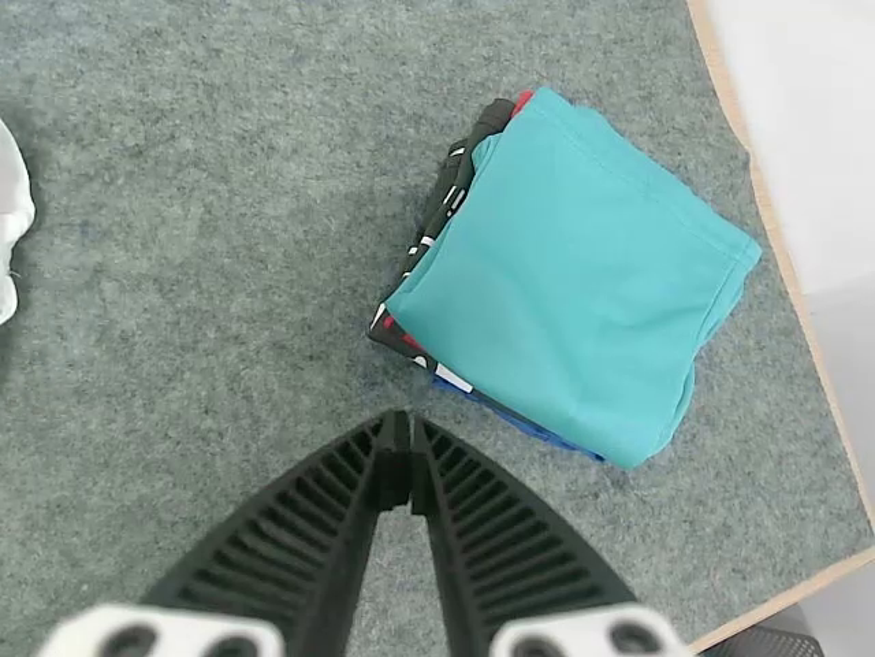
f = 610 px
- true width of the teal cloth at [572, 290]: 138 mm
